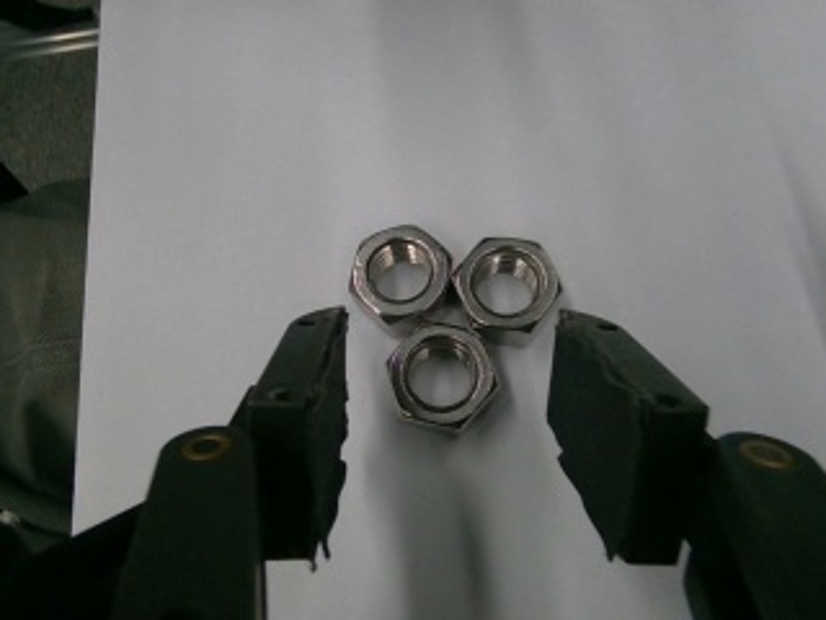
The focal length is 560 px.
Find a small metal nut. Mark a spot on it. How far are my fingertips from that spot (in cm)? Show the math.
Where the fingertips would meet: at (438, 342), depth ≈ 11.2 cm
Small metal nut: at (434, 342), depth ≈ 11.8 cm
Ahead = object depth − fingertip depth = 11.8 − 11.2 = 0.6 cm
Right of the fingertips ≈ 0.0 cm
Down from the fingertips ≈ 0.0 cm
Distance = √(ahead² + right² + down²) = √(0.6² + 0.0² + 0.0²) = 0.6 cm
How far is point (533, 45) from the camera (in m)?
0.151
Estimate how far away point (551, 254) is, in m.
0.132
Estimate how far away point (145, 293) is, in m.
0.141
